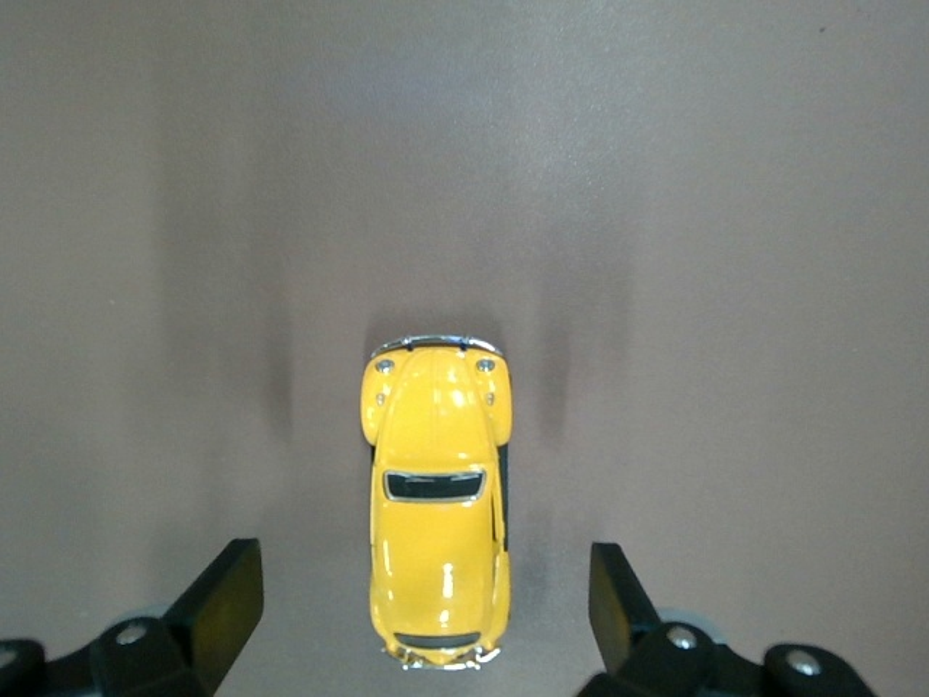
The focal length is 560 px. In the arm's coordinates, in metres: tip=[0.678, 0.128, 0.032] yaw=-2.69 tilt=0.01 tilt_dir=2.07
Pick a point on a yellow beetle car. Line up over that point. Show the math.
Yellow beetle car: pixel (436, 501)
Where the gripper would land: (431, 555)
Offset right in the picture ≈ 0.002 m
Offset up in the picture ≈ 0.017 m
Picture right, in the arm's axes = (cos(yaw), sin(yaw)) = (cos(-2.69), sin(-2.69)) = (-0.900, -0.436)
Picture up, in the arm's axes = (-sin(yaw), cos(yaw)) = (0.436, -0.900)
Move = offset right × picture right + offset up × picture up = 0.002 × (-0.900, -0.436) + 0.017 × (0.436, -0.900) = (0.006, -0.016) m
Target = tip + move = (0.678, 0.128) + (0.006, -0.016) = (0.684, 0.112) m
Length of the move = √(0.006² + (-0.016)²) = 0.017 m
Lined up to begin with (within 0.02 m)? 0.017 < 0.02, so yes
